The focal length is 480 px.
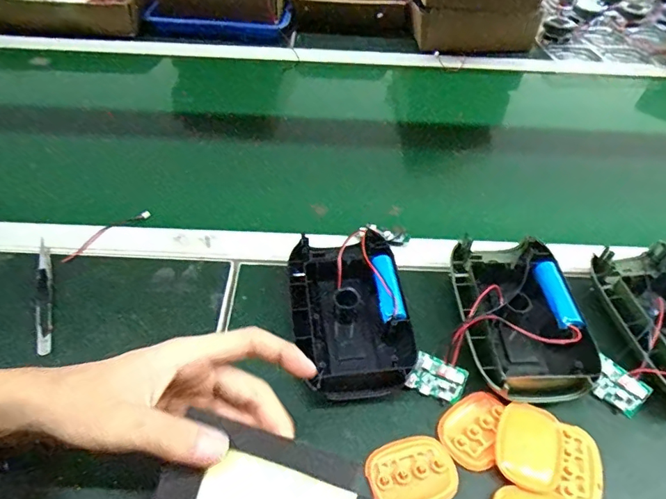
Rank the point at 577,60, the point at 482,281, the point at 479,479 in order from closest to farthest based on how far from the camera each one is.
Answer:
1. the point at 479,479
2. the point at 482,281
3. the point at 577,60

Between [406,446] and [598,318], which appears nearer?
[406,446]

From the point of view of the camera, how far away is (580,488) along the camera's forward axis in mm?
339

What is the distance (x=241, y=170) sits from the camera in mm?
731

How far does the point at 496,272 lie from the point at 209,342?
0.269 metres

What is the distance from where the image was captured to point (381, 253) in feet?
1.439

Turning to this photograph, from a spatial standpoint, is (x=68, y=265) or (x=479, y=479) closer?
(x=479, y=479)

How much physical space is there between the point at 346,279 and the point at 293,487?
0.749ft

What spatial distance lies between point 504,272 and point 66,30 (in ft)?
2.178

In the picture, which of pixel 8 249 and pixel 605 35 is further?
pixel 605 35

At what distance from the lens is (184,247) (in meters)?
0.474

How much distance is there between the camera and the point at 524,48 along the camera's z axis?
826 mm

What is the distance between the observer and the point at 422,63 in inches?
31.11

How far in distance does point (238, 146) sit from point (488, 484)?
53.1 centimetres

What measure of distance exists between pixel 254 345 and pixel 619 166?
745 mm

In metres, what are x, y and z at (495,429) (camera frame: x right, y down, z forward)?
(0.121, 0.135, 0.363)

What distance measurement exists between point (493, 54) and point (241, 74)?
42.5 cm

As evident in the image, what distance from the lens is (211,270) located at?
0.465m

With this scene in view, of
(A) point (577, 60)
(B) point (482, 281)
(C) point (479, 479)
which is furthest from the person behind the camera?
(A) point (577, 60)

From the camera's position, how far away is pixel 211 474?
0.788 feet

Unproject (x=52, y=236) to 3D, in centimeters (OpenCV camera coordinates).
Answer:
(-26.6, -1.2, 45.9)

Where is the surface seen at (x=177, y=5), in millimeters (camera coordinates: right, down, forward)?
(-243, -382, 756)

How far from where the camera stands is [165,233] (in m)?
0.477
